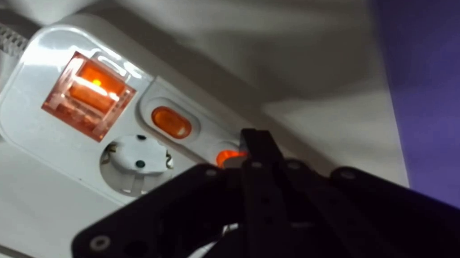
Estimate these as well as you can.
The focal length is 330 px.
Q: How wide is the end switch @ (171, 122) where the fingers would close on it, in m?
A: 0.012m.
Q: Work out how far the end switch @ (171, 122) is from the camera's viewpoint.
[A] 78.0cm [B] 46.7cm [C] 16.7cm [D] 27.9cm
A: [C] 16.7cm
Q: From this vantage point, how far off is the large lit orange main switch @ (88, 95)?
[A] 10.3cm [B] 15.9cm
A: [B] 15.9cm
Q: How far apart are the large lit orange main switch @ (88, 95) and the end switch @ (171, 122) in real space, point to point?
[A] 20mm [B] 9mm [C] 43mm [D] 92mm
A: [C] 43mm
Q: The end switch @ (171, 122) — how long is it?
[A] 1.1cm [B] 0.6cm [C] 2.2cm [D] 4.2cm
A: [C] 2.2cm
